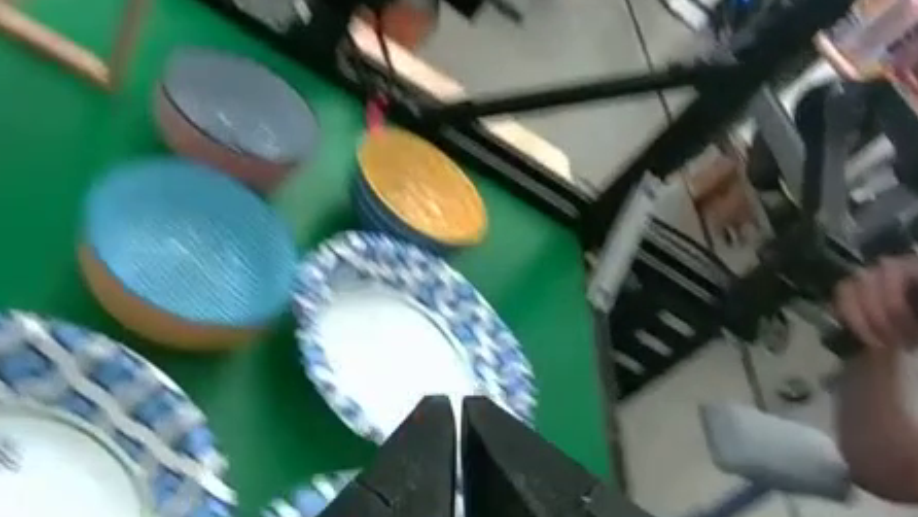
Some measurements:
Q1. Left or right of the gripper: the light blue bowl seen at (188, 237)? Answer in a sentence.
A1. I'm going with left.

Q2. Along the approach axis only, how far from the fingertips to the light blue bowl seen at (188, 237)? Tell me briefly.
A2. 0.303m or so.

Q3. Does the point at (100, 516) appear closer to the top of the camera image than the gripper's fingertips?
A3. No.

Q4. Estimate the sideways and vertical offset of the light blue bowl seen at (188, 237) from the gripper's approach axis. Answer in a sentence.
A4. The gripper should go 0.140m left and 0.044m down.

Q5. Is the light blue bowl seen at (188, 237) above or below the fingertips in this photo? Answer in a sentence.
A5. The light blue bowl seen at (188, 237) appears above the fingertips in the photo.

